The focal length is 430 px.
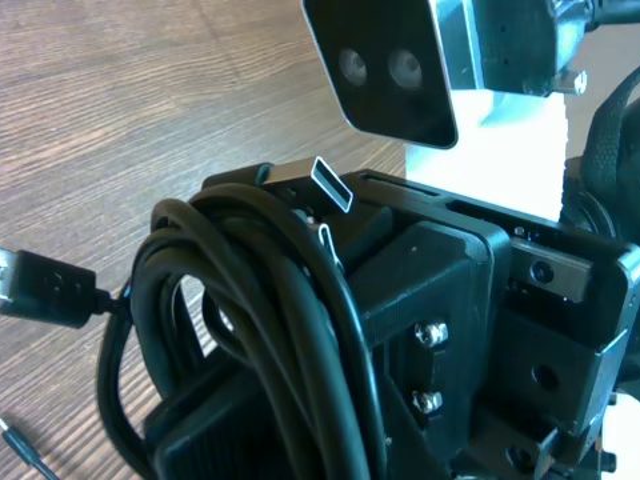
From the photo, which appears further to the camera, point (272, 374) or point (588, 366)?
point (588, 366)

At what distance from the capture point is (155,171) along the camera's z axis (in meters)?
0.32

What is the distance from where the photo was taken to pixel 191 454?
8.1cm

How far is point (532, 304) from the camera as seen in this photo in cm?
10.5

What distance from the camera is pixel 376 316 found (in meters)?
0.08

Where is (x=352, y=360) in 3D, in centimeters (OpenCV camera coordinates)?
(0.5, 1.9, 6.8)

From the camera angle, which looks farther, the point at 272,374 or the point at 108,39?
the point at 108,39

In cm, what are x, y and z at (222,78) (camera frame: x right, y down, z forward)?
(-8.1, -13.6, 37.3)

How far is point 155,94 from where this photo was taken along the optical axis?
0.33 meters

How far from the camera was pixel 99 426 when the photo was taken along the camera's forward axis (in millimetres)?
258

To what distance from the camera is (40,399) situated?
245 mm

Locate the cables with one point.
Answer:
(302, 314)

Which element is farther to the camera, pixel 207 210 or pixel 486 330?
pixel 486 330

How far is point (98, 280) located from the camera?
27.7 cm

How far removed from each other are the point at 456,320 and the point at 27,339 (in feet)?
0.81

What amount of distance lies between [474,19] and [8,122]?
0.28m

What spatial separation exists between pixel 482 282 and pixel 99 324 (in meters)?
0.25

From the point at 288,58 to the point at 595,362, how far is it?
1.318 ft
